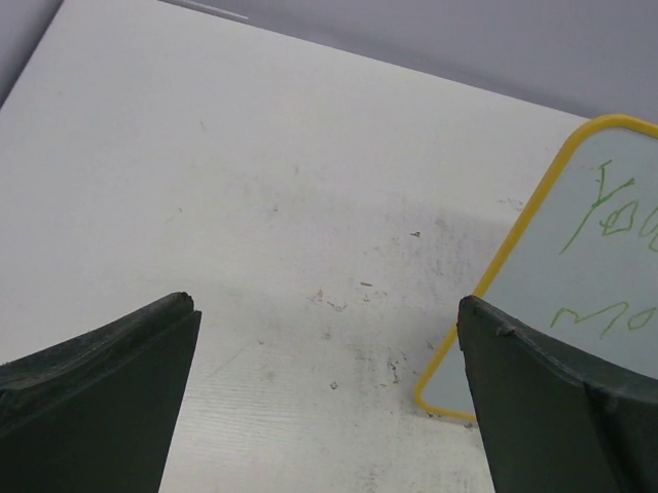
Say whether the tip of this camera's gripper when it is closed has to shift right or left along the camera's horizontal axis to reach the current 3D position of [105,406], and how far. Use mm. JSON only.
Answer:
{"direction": "left", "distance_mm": 45}

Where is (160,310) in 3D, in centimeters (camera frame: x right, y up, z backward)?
(-4.6, -1.8, -12.2)

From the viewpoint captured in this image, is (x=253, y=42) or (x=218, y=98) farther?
(x=253, y=42)

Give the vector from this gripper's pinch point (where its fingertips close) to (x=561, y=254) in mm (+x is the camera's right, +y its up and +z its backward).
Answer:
(162, 13, -153)

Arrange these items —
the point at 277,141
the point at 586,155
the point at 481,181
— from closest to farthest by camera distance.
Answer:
the point at 586,155, the point at 277,141, the point at 481,181

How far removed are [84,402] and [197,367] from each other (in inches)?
12.31

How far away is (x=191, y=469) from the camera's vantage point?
1.132 ft

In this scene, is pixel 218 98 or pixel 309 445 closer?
pixel 309 445

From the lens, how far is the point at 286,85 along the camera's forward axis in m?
0.566

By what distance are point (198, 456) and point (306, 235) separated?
0.229m

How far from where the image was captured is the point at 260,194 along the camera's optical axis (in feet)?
1.575

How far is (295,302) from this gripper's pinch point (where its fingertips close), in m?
0.287

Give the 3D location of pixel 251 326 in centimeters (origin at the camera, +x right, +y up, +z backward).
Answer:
(-7.1, -7.3, -41.1)

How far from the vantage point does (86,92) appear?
0.489m

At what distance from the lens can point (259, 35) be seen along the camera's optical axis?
599mm

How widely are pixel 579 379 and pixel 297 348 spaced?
0.350m

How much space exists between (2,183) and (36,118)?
3.28 inches

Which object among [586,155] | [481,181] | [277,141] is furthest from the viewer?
[481,181]

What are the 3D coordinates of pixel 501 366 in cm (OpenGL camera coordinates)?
(4.2, -2.9, -10.5)

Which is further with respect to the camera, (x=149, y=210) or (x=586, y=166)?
(x=149, y=210)

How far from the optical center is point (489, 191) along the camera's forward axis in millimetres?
562

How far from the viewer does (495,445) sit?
0.110m

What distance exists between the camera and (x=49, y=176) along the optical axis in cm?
43.3

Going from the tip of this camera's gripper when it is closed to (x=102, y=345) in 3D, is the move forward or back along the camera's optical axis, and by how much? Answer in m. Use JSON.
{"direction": "back", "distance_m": 0.053}

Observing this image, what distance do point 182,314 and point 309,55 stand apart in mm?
545

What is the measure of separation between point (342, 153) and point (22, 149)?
33.2 centimetres

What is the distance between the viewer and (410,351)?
0.434 meters
